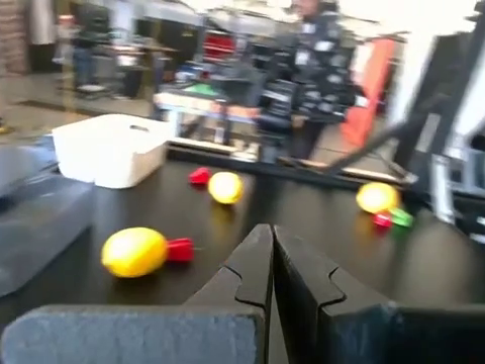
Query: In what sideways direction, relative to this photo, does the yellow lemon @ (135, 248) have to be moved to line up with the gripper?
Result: Right.
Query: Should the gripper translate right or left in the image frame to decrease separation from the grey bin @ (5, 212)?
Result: Left.
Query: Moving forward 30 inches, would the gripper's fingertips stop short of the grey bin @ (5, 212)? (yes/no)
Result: No.
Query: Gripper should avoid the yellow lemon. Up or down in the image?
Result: Up.
